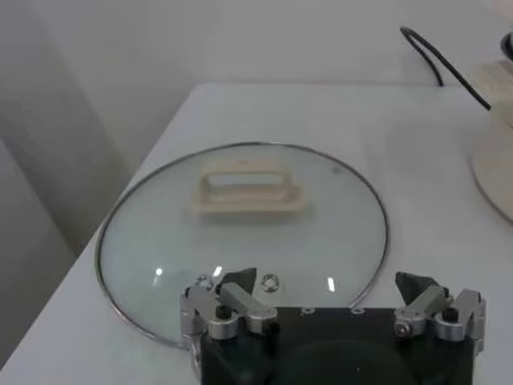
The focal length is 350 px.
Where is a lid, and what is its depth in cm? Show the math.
Position in the image: (263, 206)
Edges: (97, 269), (381, 204)
Span in the image = sqrt((381 - 97)**2 + (269 - 204)**2) = 291 px
Real span ~ 27.9 cm
Depth = focal length * real span / span in the image = 350 * 27.9 / 291 = 33.6 cm
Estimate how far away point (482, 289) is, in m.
0.298
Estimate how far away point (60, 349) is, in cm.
24.7
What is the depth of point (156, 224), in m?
0.340
